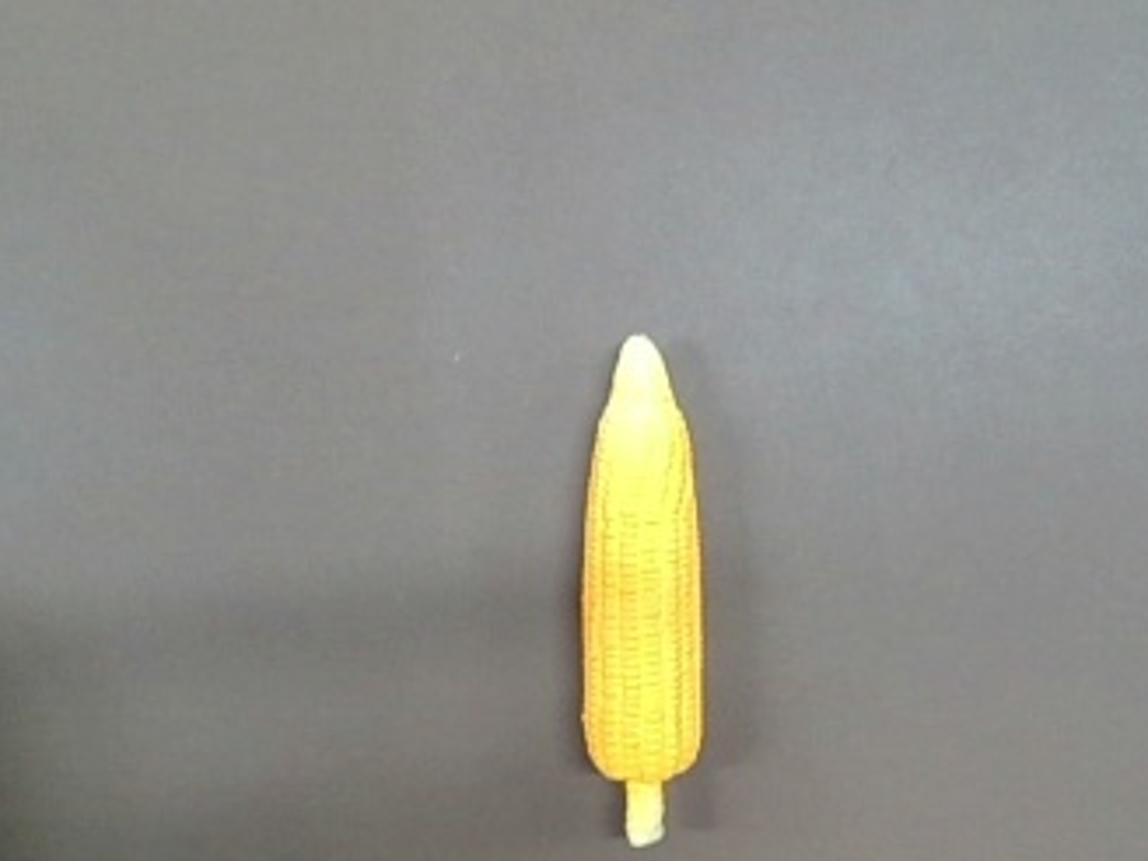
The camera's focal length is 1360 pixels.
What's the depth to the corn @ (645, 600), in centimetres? roughly 53.7 cm
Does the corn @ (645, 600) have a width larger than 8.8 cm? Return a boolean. false
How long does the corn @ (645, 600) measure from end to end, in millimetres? roughly 210 mm
